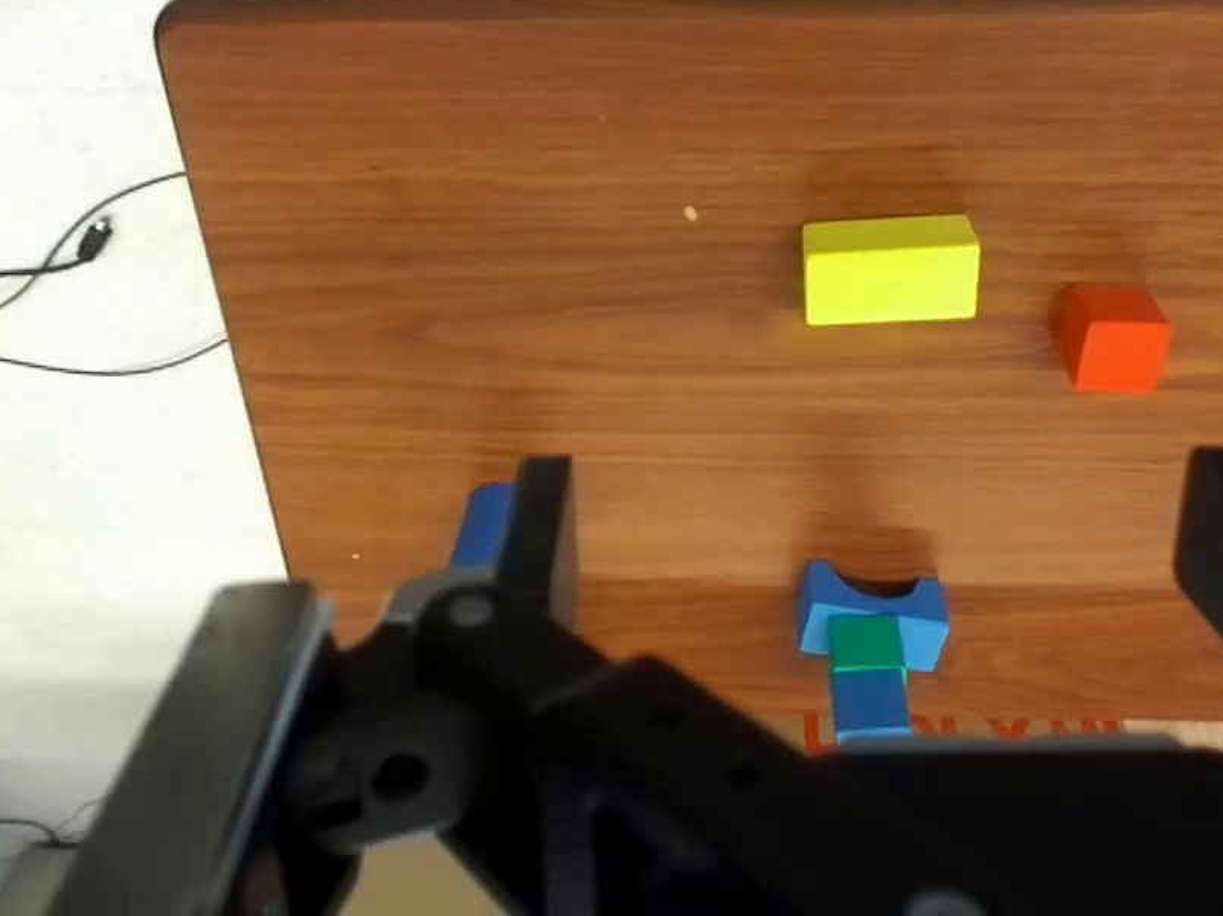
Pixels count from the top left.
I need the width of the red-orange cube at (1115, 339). Maybe 43 mm.
